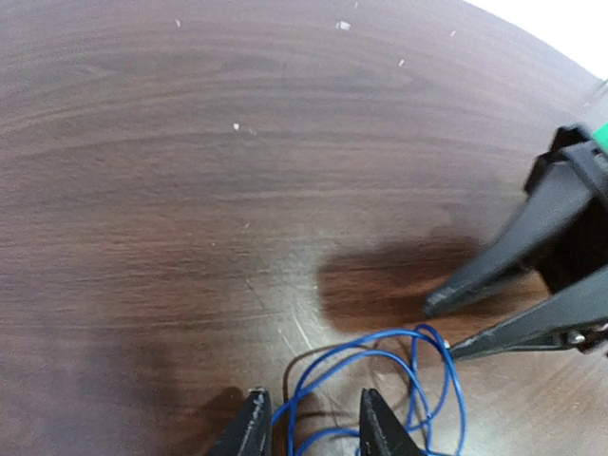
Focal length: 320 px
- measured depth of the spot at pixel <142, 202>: 13.0 cm
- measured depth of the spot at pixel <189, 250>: 12.8 cm
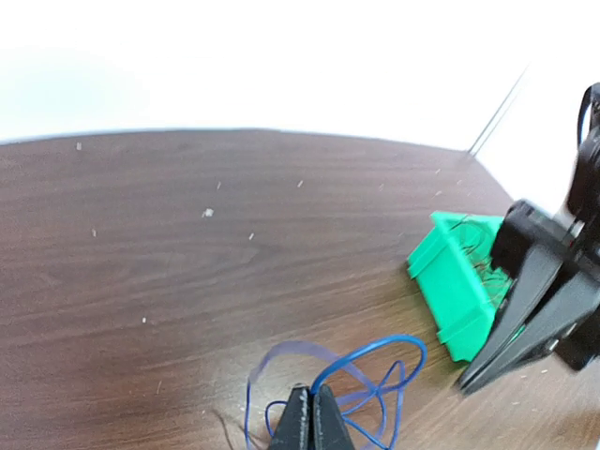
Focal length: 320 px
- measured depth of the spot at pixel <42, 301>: 20.5 cm
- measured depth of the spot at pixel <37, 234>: 24.0 cm
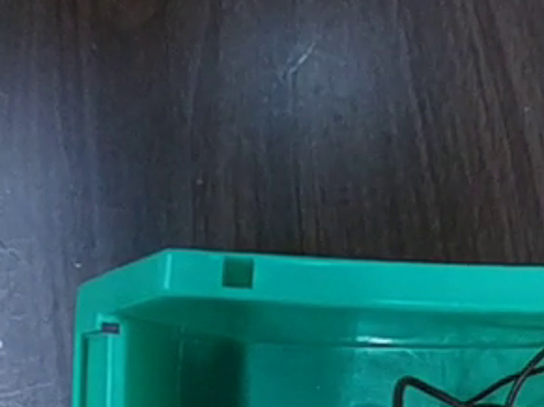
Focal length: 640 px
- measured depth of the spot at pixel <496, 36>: 23.4 cm
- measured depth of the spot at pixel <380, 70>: 23.3 cm
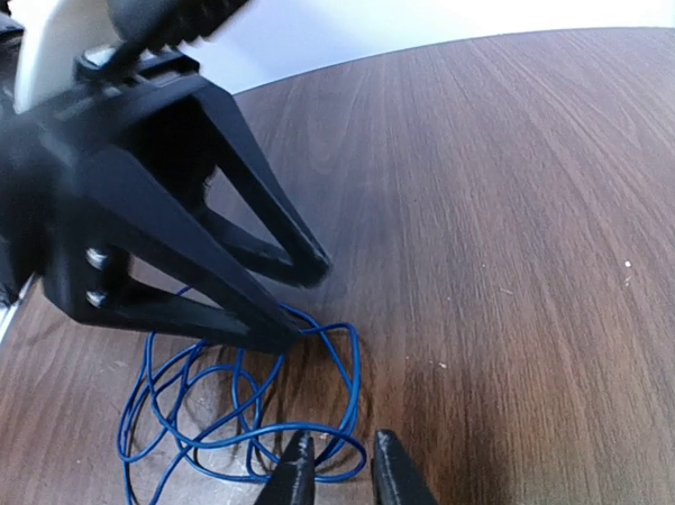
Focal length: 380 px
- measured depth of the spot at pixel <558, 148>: 18.2 cm
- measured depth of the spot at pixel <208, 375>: 15.5 cm
